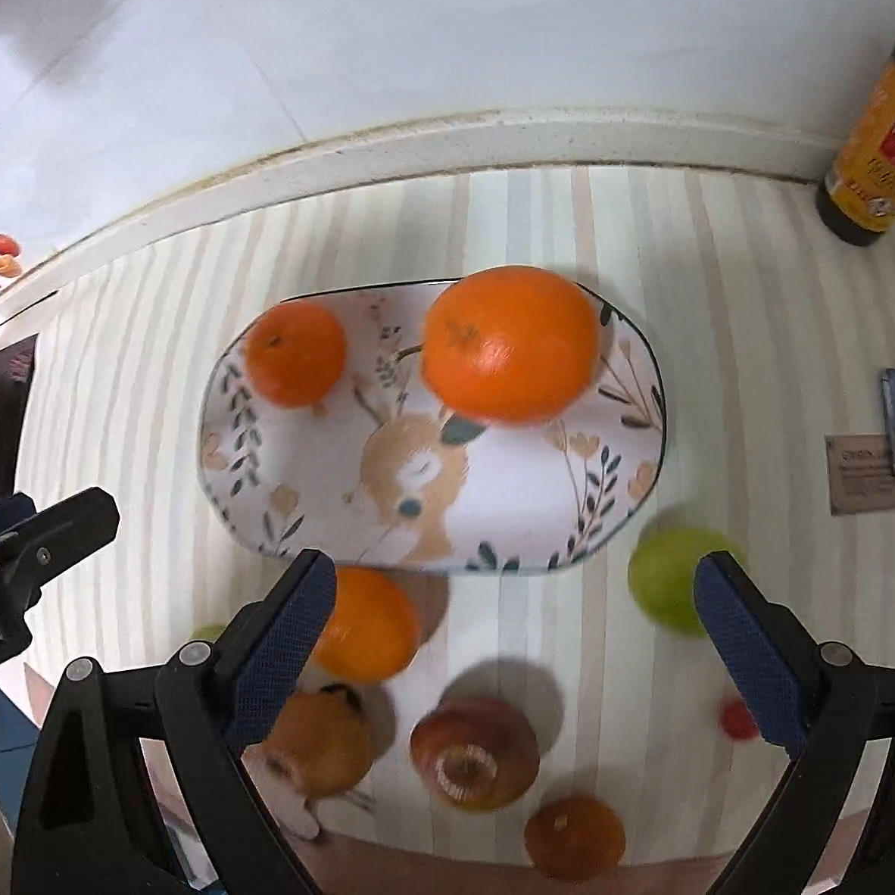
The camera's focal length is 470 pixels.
[request] Does the green apple appear somewhere other than left of the photo's centre?
[reply] yes
[request] Moving from the green apple to the small orange @ column 294, row 354, does the horizontal pixel coordinate increase?
[reply] no
[request] Printed on a clear overhead transparency and flipped over, which side of the large orange @ column 512, row 344 would the small orange @ column 294, row 354 show up on, left or right?
[reply] right
[request] To slide the patterned plate @ column 274, row 508 to the nearest side edge of the photo, which way should it move, right or left?
[reply] left
